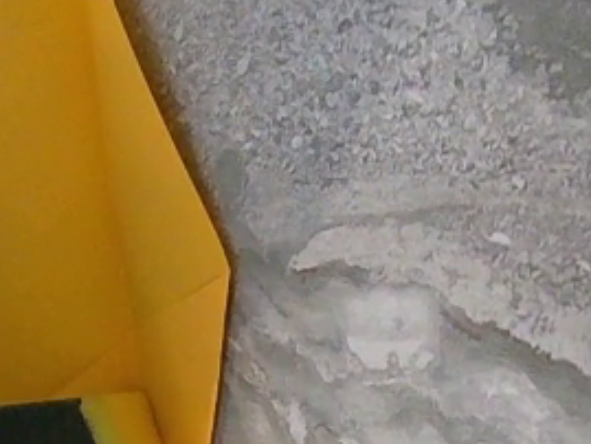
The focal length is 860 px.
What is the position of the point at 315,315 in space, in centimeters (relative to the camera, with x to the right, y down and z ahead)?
(0.4, 1.8, 16.5)

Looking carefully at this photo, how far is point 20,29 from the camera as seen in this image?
210 millimetres

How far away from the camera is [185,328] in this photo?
0.199 metres

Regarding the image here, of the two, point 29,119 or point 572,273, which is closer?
point 572,273

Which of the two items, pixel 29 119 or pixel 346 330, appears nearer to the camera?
pixel 346 330

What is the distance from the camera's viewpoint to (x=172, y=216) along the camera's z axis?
196 mm

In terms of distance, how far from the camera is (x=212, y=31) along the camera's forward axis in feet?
0.582

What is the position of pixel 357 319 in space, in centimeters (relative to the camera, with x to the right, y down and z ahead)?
(1.1, 1.8, 15.6)

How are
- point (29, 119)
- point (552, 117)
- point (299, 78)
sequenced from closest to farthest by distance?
point (552, 117) → point (299, 78) → point (29, 119)

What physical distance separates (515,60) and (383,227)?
38 millimetres

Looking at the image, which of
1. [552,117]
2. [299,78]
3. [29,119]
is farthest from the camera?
[29,119]

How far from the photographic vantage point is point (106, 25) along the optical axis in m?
0.206

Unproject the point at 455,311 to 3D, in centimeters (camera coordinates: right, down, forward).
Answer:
(2.6, 1.4, 13.6)

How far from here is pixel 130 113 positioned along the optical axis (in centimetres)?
20.3

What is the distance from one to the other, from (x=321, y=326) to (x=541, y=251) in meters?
0.055

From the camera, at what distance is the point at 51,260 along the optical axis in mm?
215

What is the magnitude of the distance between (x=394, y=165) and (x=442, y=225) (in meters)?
0.014

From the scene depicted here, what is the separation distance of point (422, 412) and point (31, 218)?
0.113 meters

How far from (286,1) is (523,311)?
2.80 inches

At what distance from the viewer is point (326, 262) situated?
160mm

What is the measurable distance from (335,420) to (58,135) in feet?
0.323

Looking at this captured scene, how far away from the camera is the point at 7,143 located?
21.1 centimetres

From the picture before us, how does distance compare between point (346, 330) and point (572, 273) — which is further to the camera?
point (346, 330)
